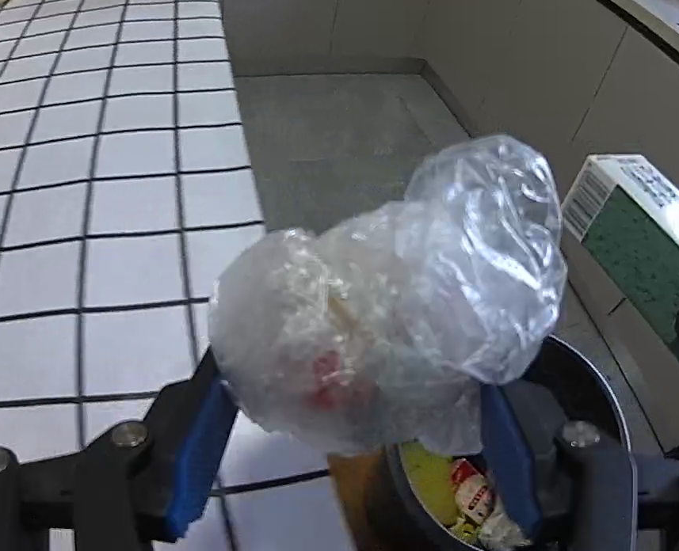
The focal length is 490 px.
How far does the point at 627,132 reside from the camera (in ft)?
3.378

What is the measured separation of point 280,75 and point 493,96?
862 millimetres

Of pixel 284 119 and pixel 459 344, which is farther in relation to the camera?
pixel 284 119

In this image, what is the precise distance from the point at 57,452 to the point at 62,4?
39.2 centimetres

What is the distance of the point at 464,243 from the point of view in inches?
3.65

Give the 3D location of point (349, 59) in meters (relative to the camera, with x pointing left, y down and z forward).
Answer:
(-0.037, -0.885, 1.850)

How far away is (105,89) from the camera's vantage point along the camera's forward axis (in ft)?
0.868

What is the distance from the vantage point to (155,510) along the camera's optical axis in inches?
2.59

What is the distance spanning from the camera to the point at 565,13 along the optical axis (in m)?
1.107

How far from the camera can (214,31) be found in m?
0.327

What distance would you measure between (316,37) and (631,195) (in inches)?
71.43

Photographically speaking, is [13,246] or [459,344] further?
[13,246]

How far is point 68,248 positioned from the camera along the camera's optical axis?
0.192 metres

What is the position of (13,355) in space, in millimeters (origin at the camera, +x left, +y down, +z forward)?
(128, 35, 157)

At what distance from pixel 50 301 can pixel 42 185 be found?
7.3cm

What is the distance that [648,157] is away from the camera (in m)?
0.980

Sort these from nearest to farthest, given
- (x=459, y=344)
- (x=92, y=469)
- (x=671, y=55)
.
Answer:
(x=92, y=469) → (x=459, y=344) → (x=671, y=55)

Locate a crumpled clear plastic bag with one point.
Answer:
(396, 286)
